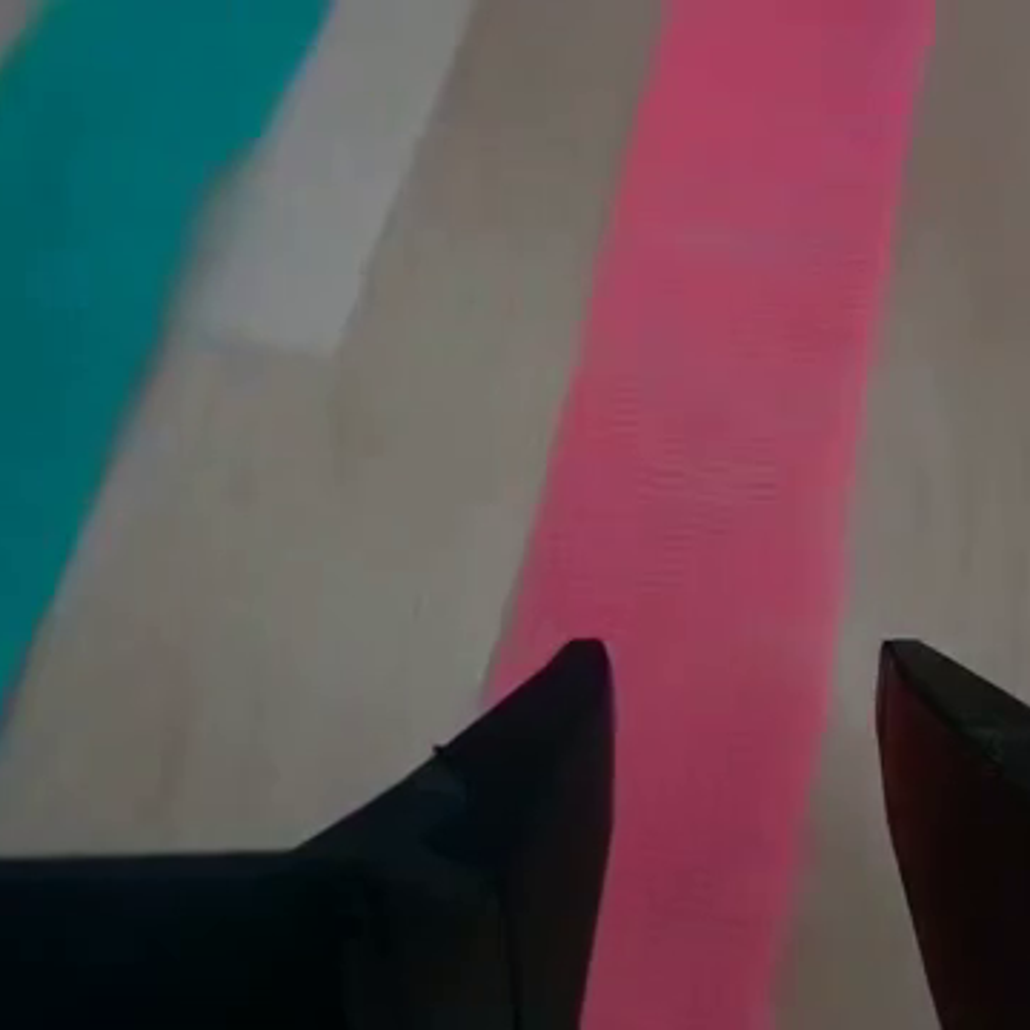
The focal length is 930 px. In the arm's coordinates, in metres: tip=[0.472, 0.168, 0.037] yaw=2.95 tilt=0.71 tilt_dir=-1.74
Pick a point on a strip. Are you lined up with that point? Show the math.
Strip: at (685, 542)
Going straight down, the gripper lands at: (721, 715)
Error right in the image ≈ -0.005 m
Error up in the image ≈ 0.027 m
Image right, in the arm's axes = (cos(yaw), sin(yaw)) = (cos(2.95), sin(2.95)) = (-0.982, 0.190)
Image up, in the arm's axes = (-sin(yaw), cos(yaw)) = (-0.190, -0.982)
Move = error right × image right + error up × image up = -0.005 × (-0.982, 0.190) + 0.027 × (-0.190, -0.982) = (0.000, -0.027) m
New position = tip + move = (0.472, 0.168) + (0.000, -0.027) = (0.472, 0.141) m
Length of the move = √(0.000² + (-0.027)²) = 0.027 m
Lined up (within 0.02 m)? 0.027 ≥ 0.02, so no
